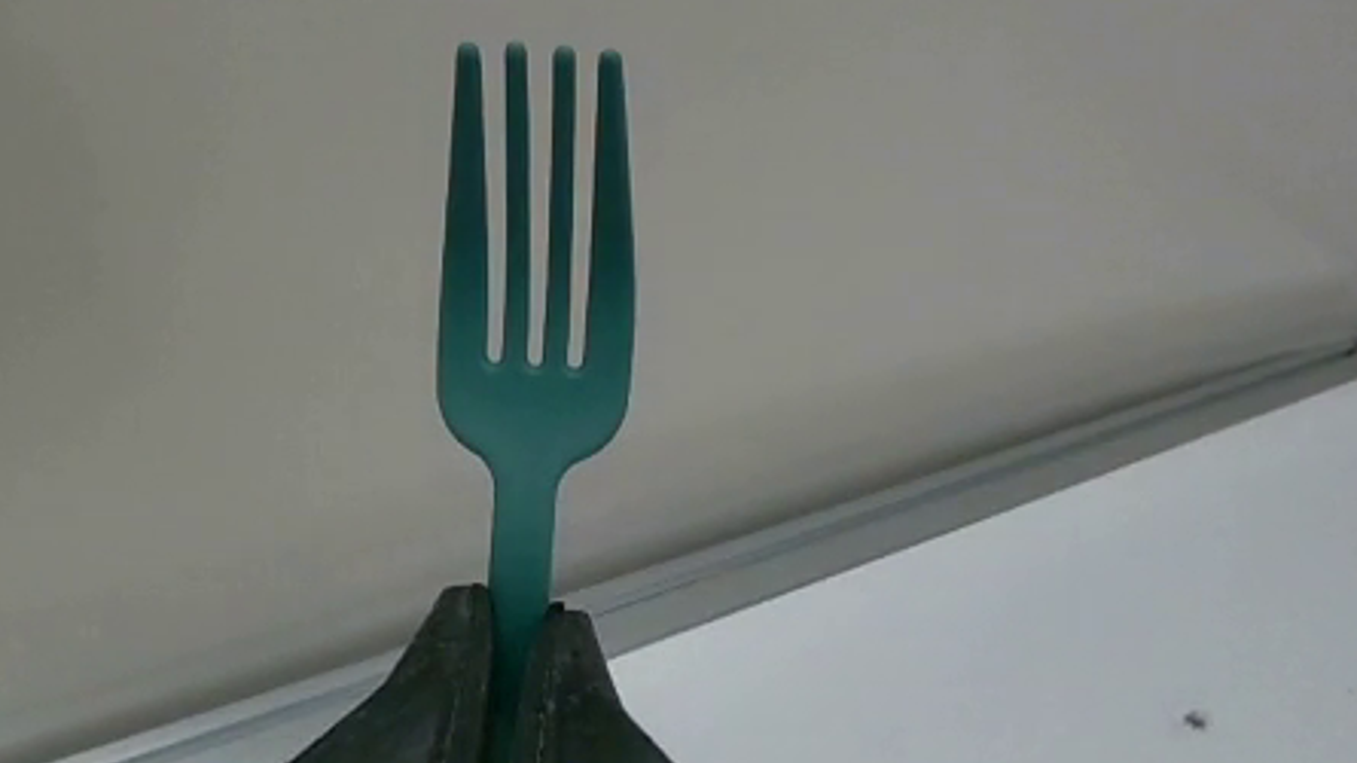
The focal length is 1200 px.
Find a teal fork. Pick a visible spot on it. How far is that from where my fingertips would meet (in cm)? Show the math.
Where the fingertips would meet: at (518, 636), depth ≈ 14.9 cm
Teal fork: at (529, 416), depth ≈ 14.6 cm
Ahead = object depth − fingertip depth = 14.6 − 14.9 = -0.3 cm
Right of the fingertips ≈ 0.1 cm
Down from the fingertips ≈ -2.7 cm
Distance = √(ahead² + right² + down²) = √((-0.3)² + 0.1² + (-2.7)²) = 2.7 cm
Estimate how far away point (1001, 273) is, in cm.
58.8
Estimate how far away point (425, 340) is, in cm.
43.3
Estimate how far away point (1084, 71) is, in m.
0.52
